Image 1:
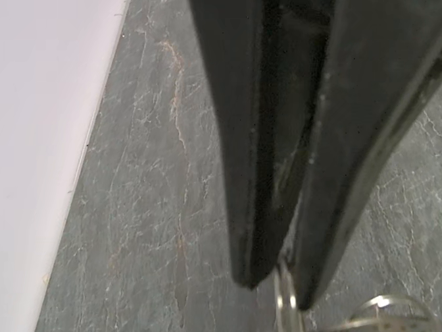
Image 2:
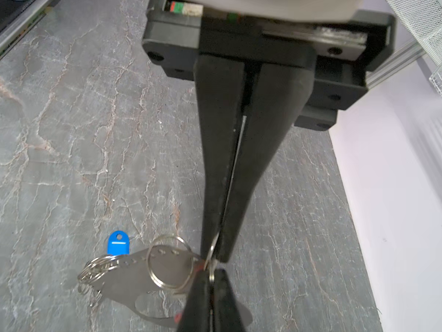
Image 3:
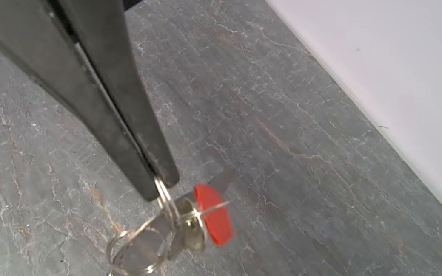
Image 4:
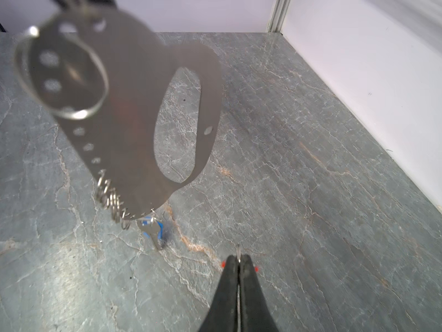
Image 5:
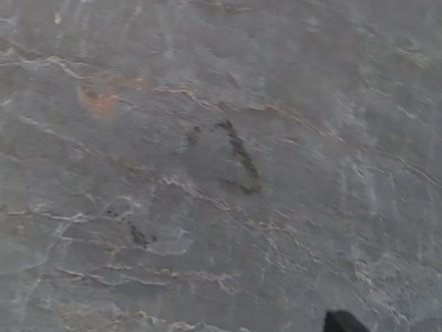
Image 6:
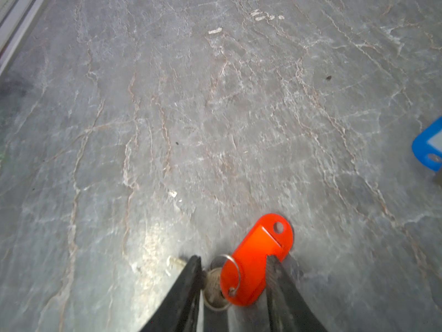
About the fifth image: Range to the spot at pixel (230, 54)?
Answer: 24.6 centimeters.
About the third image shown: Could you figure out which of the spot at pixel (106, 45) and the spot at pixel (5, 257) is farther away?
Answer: The spot at pixel (5, 257).
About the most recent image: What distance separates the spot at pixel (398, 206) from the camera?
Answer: 10.1 centimeters.
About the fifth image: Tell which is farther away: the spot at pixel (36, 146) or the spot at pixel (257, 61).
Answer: The spot at pixel (257, 61).
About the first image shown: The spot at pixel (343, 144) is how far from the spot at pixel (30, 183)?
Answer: 58.2 centimeters.
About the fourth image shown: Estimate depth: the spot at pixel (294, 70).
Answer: 49.0 centimeters.
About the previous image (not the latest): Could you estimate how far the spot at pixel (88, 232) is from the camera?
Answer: 20.0 centimeters.
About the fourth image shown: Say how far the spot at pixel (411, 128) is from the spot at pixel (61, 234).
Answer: 61.3 centimeters.
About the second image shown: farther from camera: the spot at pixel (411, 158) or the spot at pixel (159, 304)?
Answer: The spot at pixel (411, 158).
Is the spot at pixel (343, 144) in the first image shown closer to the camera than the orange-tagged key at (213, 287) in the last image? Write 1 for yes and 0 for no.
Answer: 1
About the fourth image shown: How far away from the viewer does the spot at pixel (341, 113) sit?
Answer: 42.2 centimeters.
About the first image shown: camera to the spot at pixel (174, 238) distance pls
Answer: 44.7 centimeters.
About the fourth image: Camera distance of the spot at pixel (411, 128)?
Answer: 35.2 centimeters.
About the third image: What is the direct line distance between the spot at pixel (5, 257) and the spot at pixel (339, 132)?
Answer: 49.0 centimeters.
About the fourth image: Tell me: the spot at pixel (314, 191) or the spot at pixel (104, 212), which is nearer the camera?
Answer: The spot at pixel (104, 212).
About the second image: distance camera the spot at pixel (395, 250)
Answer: 56.3 centimeters.
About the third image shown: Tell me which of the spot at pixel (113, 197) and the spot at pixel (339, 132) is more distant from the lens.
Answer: The spot at pixel (339, 132).
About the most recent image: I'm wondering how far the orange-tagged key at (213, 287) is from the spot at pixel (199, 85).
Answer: 14.1 centimeters.
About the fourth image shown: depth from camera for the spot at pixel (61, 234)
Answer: 23.8 centimeters.
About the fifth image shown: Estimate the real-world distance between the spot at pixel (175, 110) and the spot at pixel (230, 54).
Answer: 4.9 centimeters.
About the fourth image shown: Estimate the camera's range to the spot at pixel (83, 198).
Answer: 26.0 centimeters.
